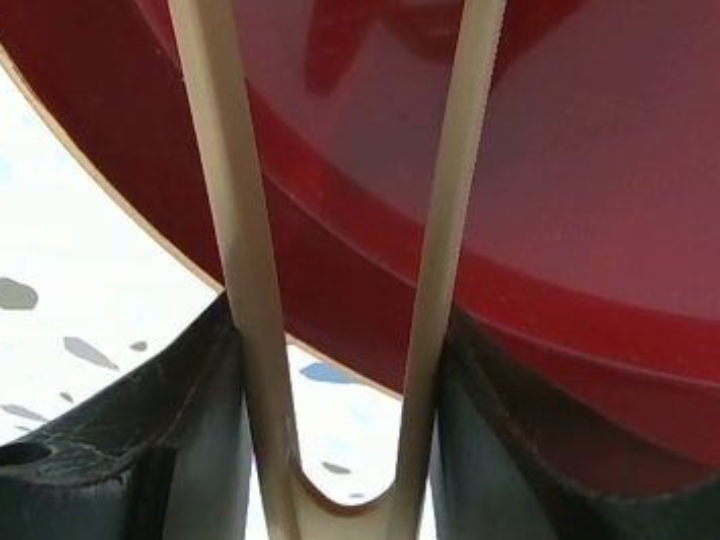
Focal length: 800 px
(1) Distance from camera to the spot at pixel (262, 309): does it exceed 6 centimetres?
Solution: yes
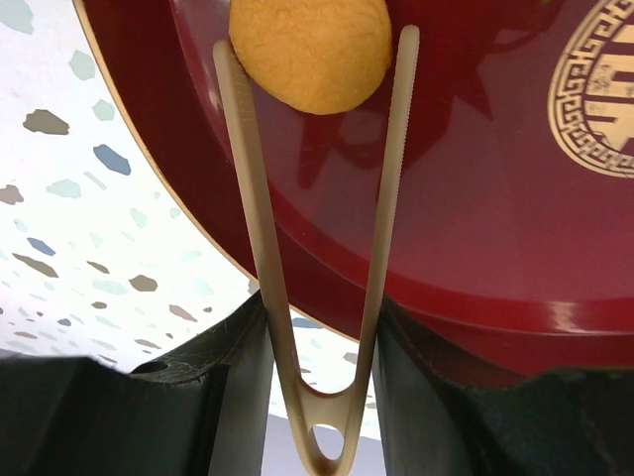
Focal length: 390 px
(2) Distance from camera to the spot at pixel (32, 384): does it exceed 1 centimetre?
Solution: yes
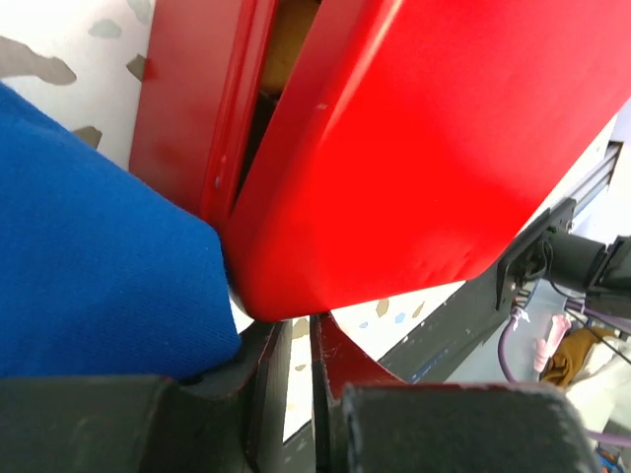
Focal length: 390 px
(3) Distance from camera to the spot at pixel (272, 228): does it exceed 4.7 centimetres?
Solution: yes
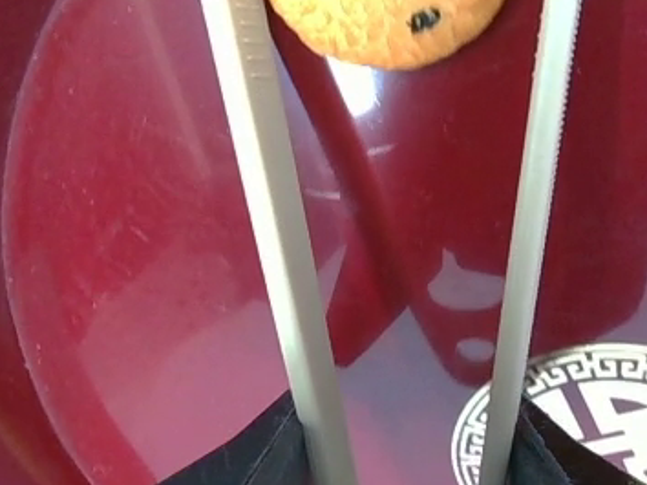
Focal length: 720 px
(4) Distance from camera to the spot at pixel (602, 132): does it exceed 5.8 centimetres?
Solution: yes
